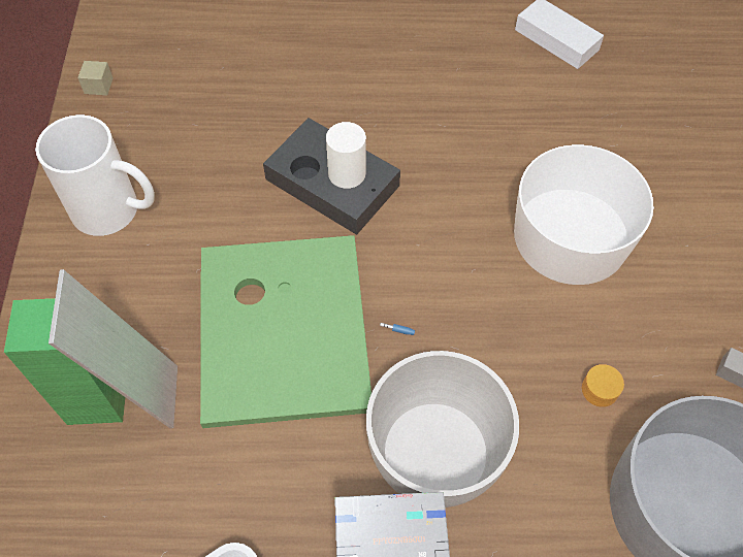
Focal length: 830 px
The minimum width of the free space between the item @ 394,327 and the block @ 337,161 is 116 millimeters.
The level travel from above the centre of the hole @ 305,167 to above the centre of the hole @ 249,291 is 161 millimeters.
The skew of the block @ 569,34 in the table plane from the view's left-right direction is 43°.
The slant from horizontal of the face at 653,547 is 89°.
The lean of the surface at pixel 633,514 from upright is 1°.
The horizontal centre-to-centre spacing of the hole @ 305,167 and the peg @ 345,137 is 48 millimeters.
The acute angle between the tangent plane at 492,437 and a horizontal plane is 75°.
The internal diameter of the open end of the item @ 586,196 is 136 millimeters.
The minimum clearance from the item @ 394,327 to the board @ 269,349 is 17 millimeters.
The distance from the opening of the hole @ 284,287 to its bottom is 3 millimeters.
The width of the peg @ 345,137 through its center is 42 millimeters.
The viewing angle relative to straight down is 30°.
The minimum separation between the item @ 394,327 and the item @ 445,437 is 69 millimeters.
